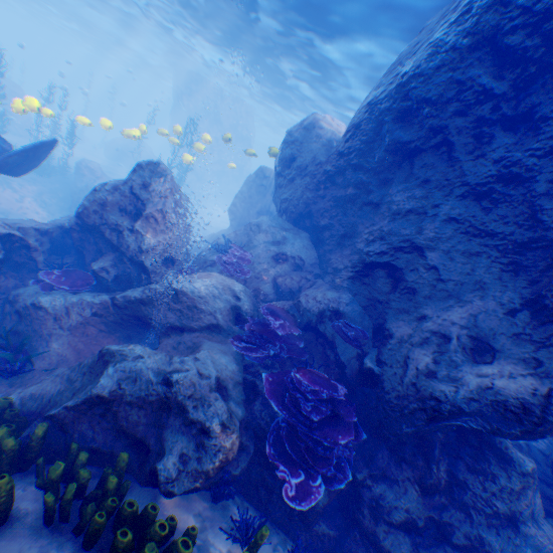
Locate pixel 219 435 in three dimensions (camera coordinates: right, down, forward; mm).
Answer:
(-844, 2389, 4814)

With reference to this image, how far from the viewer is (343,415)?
208 inches

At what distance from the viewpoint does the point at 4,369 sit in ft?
19.9

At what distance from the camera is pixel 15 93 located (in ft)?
97.3

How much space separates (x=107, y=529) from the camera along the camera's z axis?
12.5 ft

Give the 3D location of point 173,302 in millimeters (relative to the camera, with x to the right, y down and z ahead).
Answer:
(-2247, 570, 7110)

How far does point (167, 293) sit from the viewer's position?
7.14 m

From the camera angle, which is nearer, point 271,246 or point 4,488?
point 4,488

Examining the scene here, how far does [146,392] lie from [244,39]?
22.2 meters

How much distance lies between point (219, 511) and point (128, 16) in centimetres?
3431

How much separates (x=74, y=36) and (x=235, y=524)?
66524 mm

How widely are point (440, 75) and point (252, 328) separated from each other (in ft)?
20.8

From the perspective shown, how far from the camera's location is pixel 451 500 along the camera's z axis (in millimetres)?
5042

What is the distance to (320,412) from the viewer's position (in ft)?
17.1

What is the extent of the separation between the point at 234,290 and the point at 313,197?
406 centimetres

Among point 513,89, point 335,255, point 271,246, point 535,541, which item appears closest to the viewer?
point 535,541

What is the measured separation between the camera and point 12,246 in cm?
796

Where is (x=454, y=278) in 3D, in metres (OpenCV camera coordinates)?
(3.38, 0.04, 5.99)

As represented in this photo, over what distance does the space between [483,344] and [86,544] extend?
5.89 m

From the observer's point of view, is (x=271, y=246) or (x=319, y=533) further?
(x=271, y=246)

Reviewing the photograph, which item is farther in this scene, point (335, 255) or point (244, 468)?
point (335, 255)

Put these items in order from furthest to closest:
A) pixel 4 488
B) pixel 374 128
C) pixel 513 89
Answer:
pixel 374 128, pixel 513 89, pixel 4 488

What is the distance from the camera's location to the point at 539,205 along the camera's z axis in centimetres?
523
